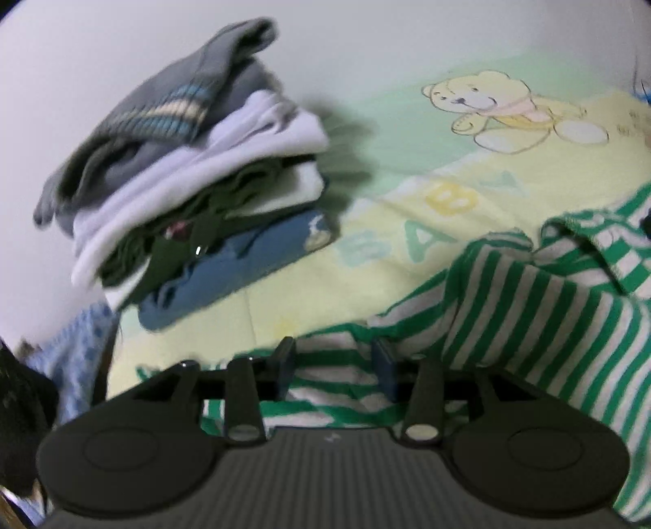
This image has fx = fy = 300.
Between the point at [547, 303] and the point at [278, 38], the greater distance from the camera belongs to the point at [278, 38].
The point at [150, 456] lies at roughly 4.5 cm from the camera.
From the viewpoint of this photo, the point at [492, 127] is 26.6 cm away.
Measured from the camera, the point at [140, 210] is 16.2 cm away.
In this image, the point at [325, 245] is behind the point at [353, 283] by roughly 3.3 cm.
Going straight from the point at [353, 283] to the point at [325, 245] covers 4.9 cm.
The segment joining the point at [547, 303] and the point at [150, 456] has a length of 14.7 cm.
